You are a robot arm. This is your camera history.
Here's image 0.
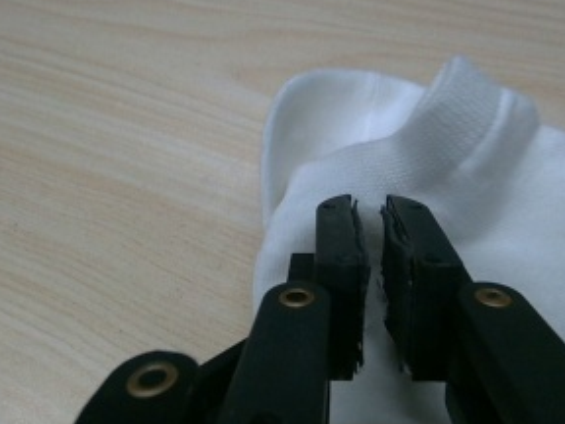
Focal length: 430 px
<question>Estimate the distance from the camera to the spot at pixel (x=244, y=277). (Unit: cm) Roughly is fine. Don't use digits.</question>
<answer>Thirteen centimetres.</answer>
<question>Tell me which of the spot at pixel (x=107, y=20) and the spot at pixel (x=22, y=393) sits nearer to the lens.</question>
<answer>The spot at pixel (x=22, y=393).</answer>
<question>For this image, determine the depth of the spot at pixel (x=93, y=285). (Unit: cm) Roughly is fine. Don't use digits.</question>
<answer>Fourteen centimetres.</answer>
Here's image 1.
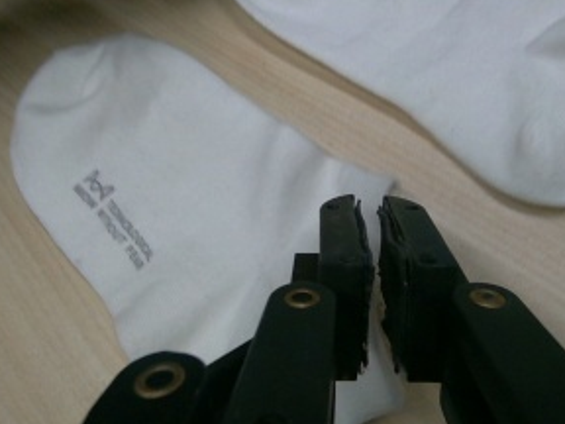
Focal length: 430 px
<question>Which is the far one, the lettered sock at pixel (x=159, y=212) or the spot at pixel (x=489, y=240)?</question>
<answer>The lettered sock at pixel (x=159, y=212).</answer>
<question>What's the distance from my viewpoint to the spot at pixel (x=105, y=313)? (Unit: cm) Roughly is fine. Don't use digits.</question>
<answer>Fourteen centimetres.</answer>
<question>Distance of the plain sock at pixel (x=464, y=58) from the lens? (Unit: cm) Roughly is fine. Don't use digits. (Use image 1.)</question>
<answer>Fourteen centimetres.</answer>
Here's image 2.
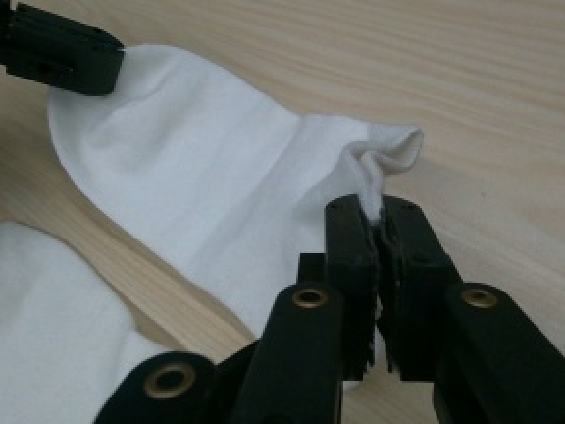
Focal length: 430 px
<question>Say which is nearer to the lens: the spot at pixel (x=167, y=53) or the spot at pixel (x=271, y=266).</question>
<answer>The spot at pixel (x=271, y=266).</answer>
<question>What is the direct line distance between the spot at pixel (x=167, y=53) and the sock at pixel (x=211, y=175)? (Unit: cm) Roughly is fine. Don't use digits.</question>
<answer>Six centimetres.</answer>
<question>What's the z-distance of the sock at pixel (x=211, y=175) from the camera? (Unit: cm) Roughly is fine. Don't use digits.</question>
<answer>Nineteen centimetres.</answer>
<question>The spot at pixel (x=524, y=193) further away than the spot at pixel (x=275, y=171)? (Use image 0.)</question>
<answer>No.</answer>
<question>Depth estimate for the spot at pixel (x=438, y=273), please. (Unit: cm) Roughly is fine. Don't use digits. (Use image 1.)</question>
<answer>Seven centimetres.</answer>
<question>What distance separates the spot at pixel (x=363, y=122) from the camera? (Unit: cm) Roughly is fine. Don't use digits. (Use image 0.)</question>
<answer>Twelve centimetres.</answer>
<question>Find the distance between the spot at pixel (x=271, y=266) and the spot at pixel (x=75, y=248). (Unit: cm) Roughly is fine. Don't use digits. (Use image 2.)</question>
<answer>Nine centimetres.</answer>
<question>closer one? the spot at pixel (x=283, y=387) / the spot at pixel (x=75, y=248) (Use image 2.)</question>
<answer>The spot at pixel (x=283, y=387).</answer>
